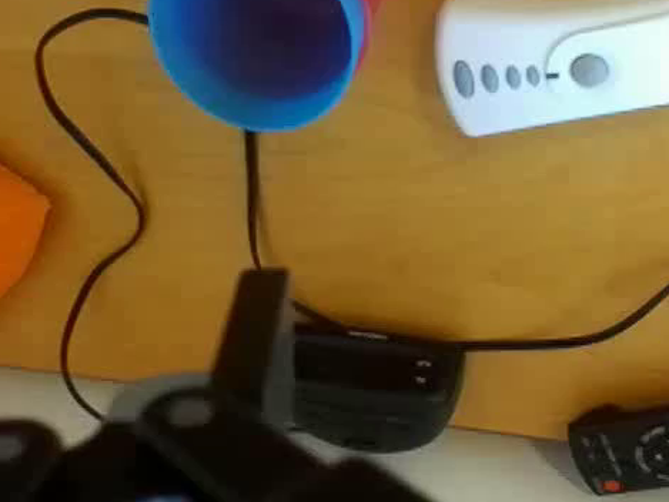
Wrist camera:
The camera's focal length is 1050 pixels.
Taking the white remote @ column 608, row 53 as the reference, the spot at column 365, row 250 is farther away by 13 centimetres.
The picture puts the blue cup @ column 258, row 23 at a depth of 42 centimetres.
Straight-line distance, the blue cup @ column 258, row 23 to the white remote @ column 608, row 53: 14 centimetres.
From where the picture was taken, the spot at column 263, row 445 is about 11 centimetres away.
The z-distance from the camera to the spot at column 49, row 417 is 63 centimetres.
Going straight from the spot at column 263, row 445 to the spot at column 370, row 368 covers 44 centimetres.
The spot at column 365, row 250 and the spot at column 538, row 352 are 11 centimetres apart.
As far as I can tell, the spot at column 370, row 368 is 55 centimetres from the camera.
